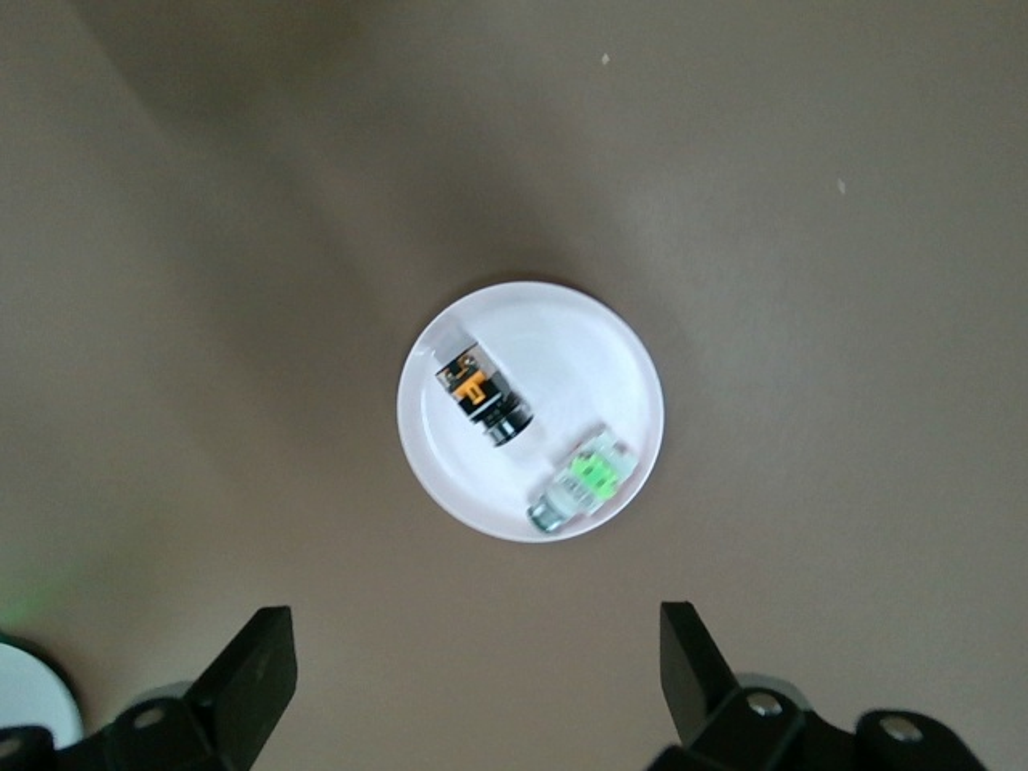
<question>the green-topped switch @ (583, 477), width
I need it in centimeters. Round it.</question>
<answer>4</answer>
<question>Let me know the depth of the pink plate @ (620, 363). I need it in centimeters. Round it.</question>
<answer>42</answer>
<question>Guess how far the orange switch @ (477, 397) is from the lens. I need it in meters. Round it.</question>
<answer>0.41</answer>
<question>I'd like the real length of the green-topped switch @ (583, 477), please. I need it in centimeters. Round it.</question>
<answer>8</answer>
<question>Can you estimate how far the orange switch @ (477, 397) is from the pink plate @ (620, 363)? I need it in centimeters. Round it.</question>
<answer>10</answer>
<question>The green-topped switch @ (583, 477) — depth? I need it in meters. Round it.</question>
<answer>0.42</answer>
